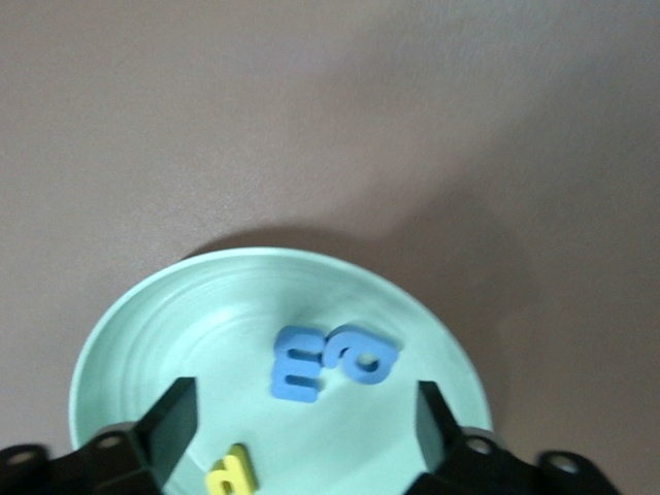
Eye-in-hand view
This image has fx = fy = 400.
How far back from the lens is the blue m-like letter in cm? Answer can't see it if you can't see it.
Seen from the camera, the blue m-like letter lies at a depth of 19.4 cm.
How far away from the viewer does the green plate at (156, 321) sit in cm? Answer can't see it if you can't see it.
The distance from the camera to the green plate at (156, 321) is 19.6 cm.
Say how far the spot at pixel (89, 332) is from the yellow lowercase letter at (232, 475). In cm, please. Answer can't see it if you can't see it.
Going straight from the spot at pixel (89, 332) to the yellow lowercase letter at (232, 475) covers 10.8 cm.
